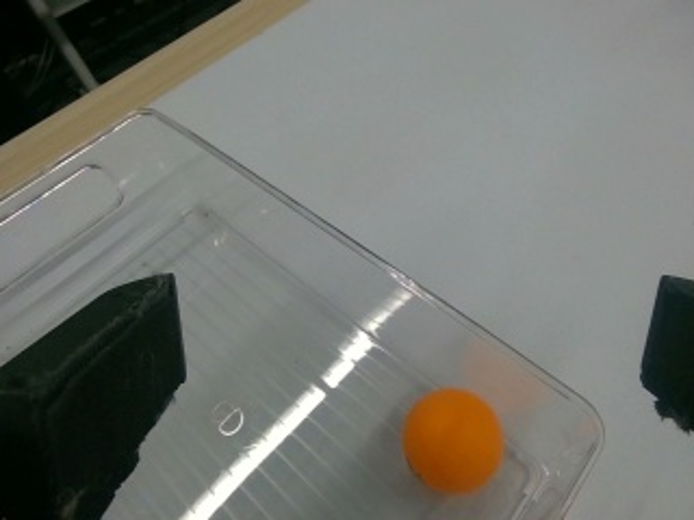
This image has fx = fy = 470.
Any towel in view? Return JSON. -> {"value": false}
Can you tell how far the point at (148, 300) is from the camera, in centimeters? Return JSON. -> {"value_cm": 7.7}
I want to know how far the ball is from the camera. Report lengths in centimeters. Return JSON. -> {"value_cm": 17.8}
